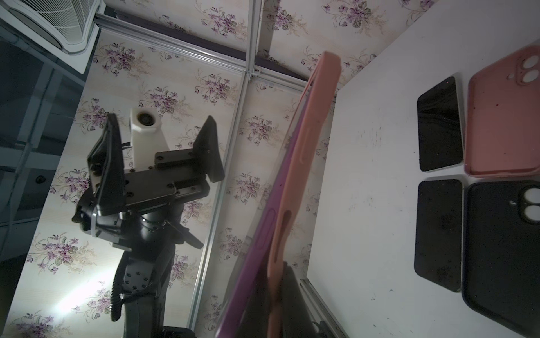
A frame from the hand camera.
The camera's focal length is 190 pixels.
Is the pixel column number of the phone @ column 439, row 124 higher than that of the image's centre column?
yes
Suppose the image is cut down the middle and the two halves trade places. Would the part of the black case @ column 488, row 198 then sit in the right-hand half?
no
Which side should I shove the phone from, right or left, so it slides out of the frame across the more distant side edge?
right
